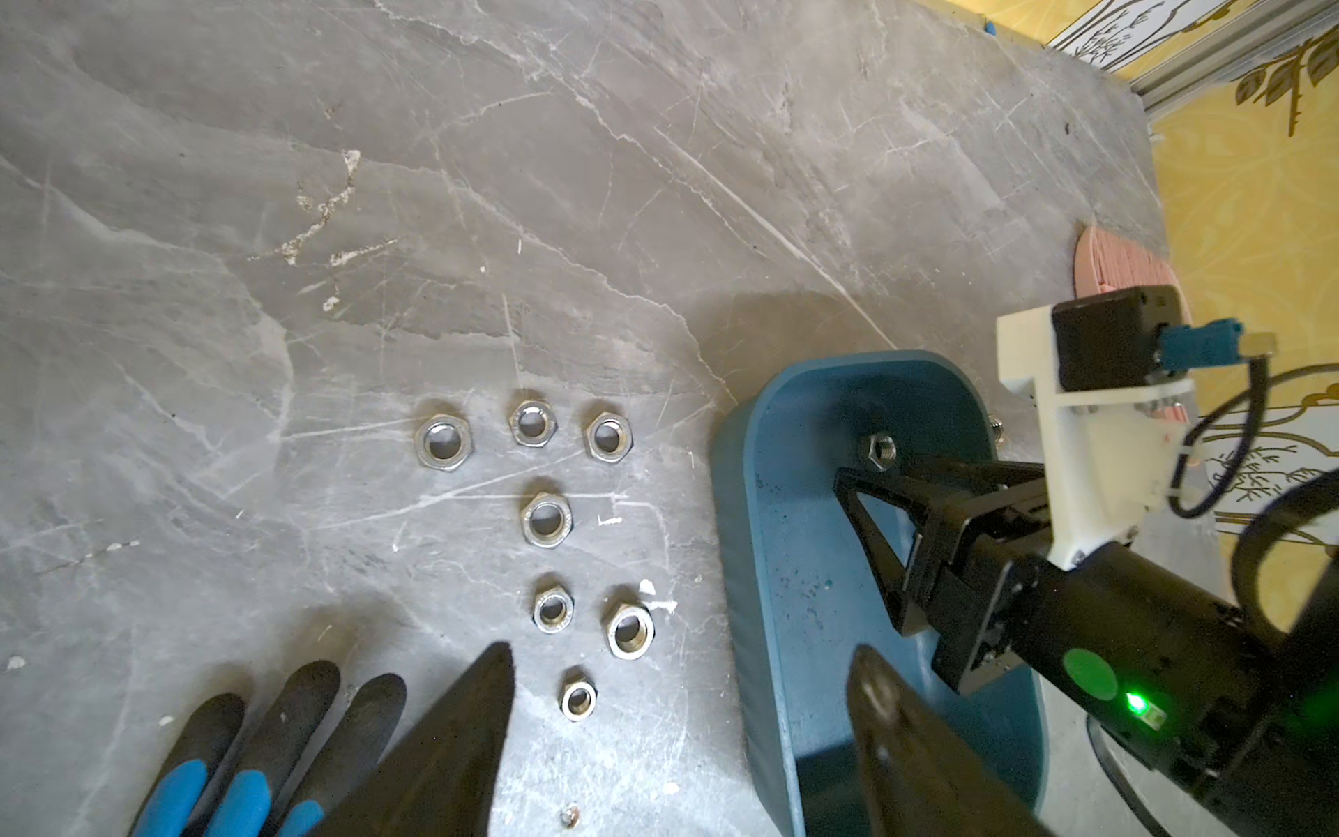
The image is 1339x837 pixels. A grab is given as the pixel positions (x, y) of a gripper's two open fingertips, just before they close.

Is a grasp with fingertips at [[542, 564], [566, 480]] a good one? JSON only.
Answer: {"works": true}

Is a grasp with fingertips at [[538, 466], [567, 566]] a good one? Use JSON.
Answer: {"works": true}

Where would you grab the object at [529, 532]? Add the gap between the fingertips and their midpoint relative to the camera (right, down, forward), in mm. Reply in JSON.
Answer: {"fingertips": [[516, 564], [572, 476]], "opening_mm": 47, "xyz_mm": [-64, 53, 235]}

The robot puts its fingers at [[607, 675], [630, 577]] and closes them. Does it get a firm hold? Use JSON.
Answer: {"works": true}

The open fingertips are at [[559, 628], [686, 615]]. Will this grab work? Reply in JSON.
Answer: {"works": false, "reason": "blocked"}

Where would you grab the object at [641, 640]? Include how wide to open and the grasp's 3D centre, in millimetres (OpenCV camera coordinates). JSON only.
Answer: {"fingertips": [[624, 674], [628, 580]], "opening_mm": 43, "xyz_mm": [-24, 107, 243]}

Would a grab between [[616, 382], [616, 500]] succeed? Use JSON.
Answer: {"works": true}

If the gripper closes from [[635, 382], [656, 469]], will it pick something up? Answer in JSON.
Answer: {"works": false, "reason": "misses"}

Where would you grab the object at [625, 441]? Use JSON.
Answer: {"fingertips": [[592, 395], [619, 484]]}

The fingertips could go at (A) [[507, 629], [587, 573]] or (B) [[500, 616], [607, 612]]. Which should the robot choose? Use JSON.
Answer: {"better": "A", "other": "blocked"}

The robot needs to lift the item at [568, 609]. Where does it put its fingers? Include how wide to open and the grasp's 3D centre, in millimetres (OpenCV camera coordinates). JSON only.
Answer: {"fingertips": [[513, 633], [589, 581]], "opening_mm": 41, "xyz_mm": [-59, 93, 231]}

